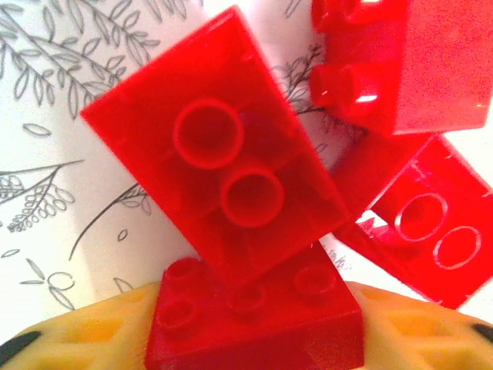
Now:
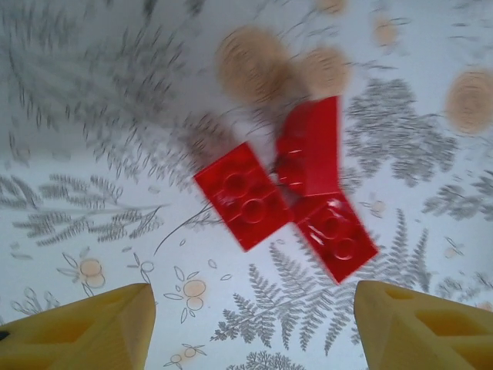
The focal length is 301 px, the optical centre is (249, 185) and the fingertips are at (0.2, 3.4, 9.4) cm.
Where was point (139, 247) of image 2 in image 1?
[34, 247]
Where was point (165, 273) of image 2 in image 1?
[98, 290]
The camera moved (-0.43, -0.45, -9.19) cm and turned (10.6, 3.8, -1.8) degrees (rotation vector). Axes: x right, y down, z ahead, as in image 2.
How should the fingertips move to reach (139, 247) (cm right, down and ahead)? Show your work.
Match in image 1: (34, 247)
Lens distortion: small
With the camera's turn undone = (34, 247) rotated by (-10.6, -3.8, 1.8) degrees = (-15, 305)
Shift in x = -15 − 139 = -154 px
Pixels from centre = -15 − 249 = -264 px
Depth = (focal length × move right − pixels from centre × move ahead) / shift = (301 × (-0.43) − (-264) × (-9.19)) / (-154) = (-129.43 − 2426.16) / (-154) = -2555.59 / (-154) = 16.6 cm
Right of the camera = (x − centre x) × depth / focal length = (139 − 249) × 16.6 / 301 = -6.1 cm
Down from the camera = (y − centre y) × depth / focal length = (247 − 185) × 16.6 / 301 = 3.4 cm
From the fingertips = (right, down, depth) − fingertips = (-6.1, 3.4, 16.6) − (0.2, 3.4, 9.4) = (-6.3, 0.0, 7.2) cm
Would the fingertips close on that exact spot? no
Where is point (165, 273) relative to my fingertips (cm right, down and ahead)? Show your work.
Match in image 1: (98, 290)
Lens distortion: small
With the camera's turn undone = (98, 290) rotated by (-10.6, -3.8, 1.8) degrees = (52, 357)
Shift in x = 52 − 165 = -113 px
Pixels from centre = 52 − 249 = -197 px
Depth = (focal length × move right − pixels from centre × move ahead) / shift = (301 × (-0.43) − (-197) × (-9.19)) / (-113) = (-129.43 − 1810.43) / (-113) = -1939.86 / (-113) = 17.2 cm
Right of the camera = (x − centre x) × depth / focal length = (165 − 249) × 17.2 / 301 = -4.8 cm
Down from the camera = (y − centre y) × depth / focal length = (273 − 185) × 17.2 / 301 = 5.0 cm
From the fingertips = (right, down, depth) − fingertips = (-4.8, 5.0, 17.2) − (0.2, 3.4, 9.4) = (-5.0, 1.6, 7.8) cm
Would the fingertips close on that exact spot? no
